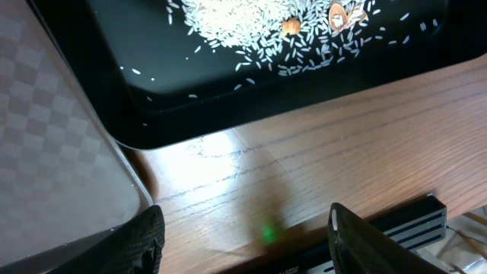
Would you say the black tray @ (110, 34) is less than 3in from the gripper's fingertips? No
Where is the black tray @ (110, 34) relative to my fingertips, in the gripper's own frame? Left by 3.4in, up by 2.6in and forward by 4.1in
